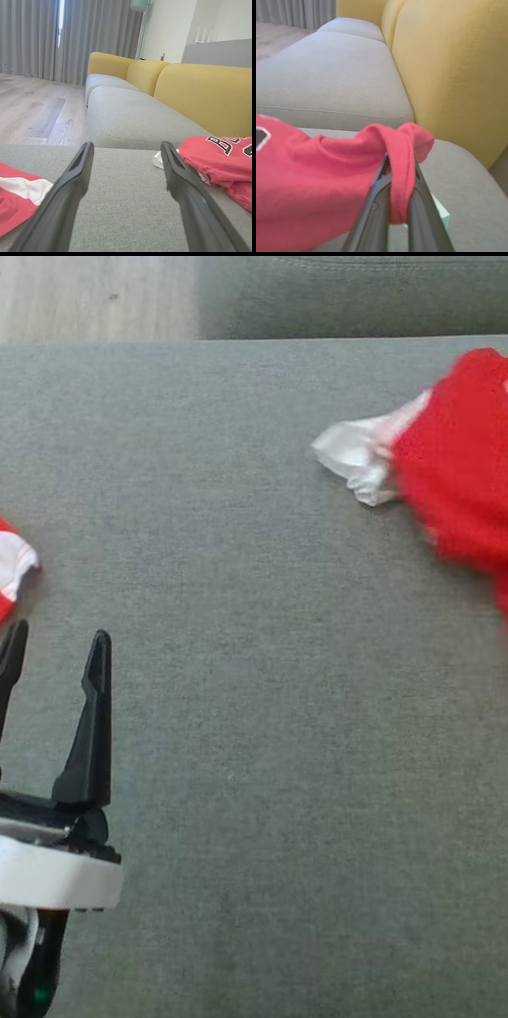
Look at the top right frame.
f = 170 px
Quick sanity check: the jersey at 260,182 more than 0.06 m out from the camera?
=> Yep.
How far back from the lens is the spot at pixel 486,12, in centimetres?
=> 35.6 cm.
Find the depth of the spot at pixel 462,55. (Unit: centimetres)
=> 39.4 cm.
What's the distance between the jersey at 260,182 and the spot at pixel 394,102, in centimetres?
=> 47.8 cm.
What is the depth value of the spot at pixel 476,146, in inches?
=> 20.3 in.
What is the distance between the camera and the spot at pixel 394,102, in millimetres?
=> 560 mm.
